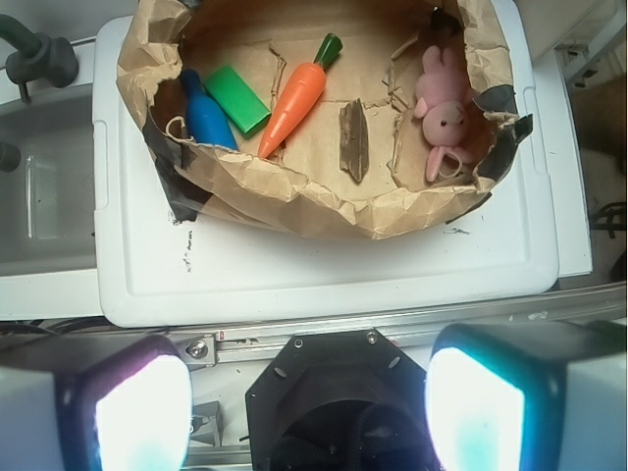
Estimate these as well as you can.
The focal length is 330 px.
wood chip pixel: 354,140
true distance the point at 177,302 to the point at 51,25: 31 centimetres.
